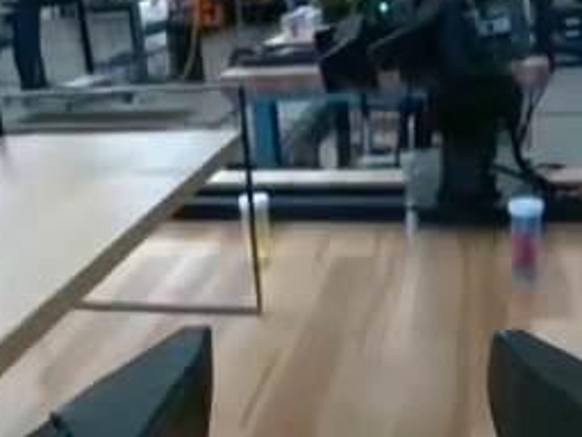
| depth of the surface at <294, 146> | 1.988 metres |
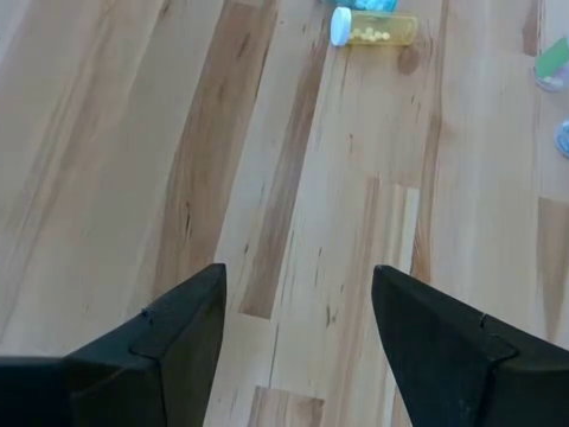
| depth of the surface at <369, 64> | 0.301 metres |
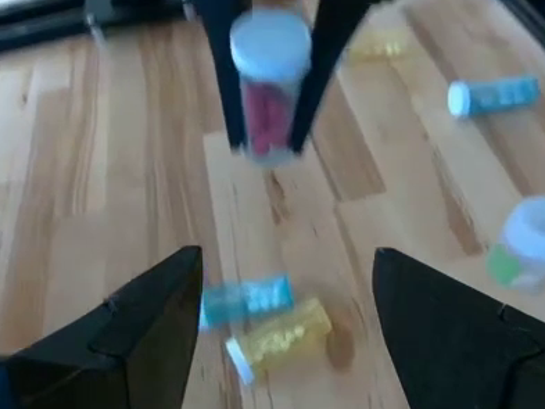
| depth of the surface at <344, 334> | 0.283 metres |
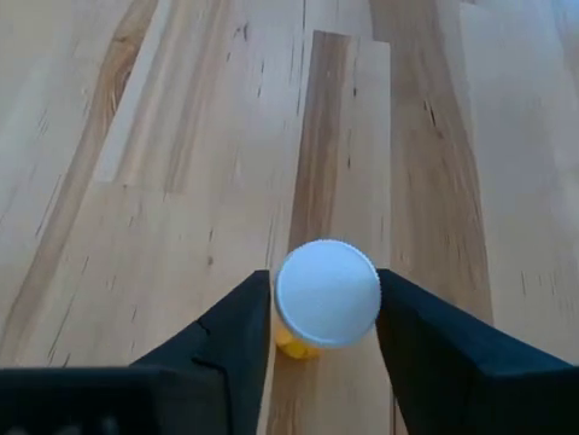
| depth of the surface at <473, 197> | 0.186 metres |
